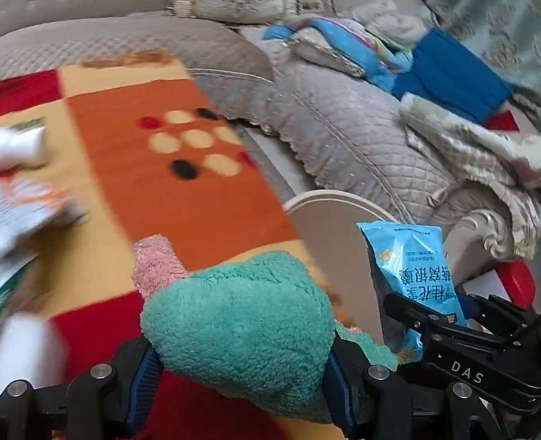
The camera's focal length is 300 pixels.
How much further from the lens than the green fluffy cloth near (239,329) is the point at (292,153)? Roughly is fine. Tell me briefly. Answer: The point at (292,153) sits 44 inches further back.
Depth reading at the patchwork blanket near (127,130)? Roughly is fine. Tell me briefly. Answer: Approximately 12 inches.
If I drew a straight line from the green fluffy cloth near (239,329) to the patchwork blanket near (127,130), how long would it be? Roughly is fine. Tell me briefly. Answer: 12 inches or so.
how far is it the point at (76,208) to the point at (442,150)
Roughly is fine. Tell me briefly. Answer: 32 inches
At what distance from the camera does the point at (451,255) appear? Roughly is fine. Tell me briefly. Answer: I'd say 26 inches.
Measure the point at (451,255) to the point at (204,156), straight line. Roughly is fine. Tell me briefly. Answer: I get 26 inches.
